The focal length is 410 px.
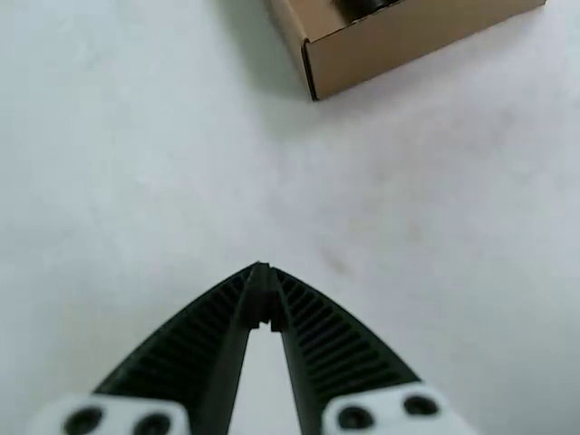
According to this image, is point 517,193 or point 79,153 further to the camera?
point 79,153

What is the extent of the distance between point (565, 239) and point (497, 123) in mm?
71

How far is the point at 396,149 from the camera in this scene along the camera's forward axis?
23.3 cm

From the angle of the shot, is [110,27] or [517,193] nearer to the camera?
[517,193]

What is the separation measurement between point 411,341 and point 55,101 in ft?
0.930

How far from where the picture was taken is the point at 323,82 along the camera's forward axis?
0.781 ft

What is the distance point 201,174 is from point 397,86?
0.130m

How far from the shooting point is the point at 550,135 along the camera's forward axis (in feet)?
0.722

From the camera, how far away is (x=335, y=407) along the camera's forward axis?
0.245 ft

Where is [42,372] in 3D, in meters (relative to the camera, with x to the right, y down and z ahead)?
(-0.137, 0.086, 0.226)

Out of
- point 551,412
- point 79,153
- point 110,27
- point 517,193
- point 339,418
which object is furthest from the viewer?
point 110,27

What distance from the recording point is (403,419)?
0.236 ft

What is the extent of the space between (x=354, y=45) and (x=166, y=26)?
0.157 metres

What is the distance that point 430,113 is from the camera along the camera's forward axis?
0.237 metres

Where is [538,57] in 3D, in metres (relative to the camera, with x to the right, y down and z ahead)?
(0.144, -0.092, 0.237)

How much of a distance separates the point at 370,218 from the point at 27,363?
207 millimetres

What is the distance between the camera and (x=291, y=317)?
10.6 cm

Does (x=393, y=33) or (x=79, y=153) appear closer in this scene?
(x=393, y=33)

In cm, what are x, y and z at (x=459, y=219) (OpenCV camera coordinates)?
(8.8, 0.2, 21.3)

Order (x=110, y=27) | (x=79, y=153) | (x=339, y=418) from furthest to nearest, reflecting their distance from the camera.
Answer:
(x=110, y=27)
(x=79, y=153)
(x=339, y=418)

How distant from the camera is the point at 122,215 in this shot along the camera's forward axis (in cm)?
25.1

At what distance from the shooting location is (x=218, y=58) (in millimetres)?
281

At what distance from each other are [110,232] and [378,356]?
20.5cm
